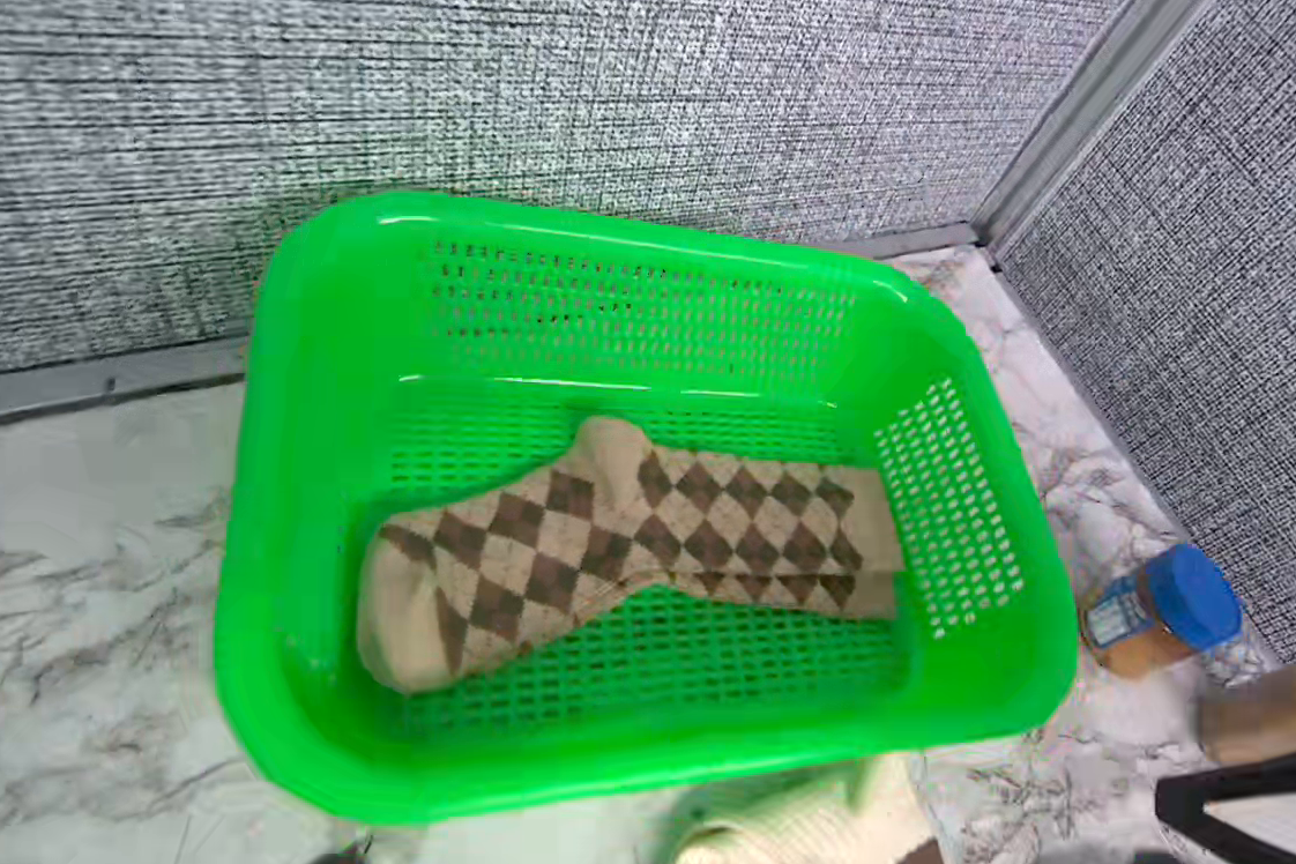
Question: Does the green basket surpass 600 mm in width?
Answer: nope

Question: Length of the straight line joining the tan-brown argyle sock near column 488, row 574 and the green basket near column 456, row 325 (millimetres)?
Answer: Looks like 129 mm.

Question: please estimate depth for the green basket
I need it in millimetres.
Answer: That's 410 mm.

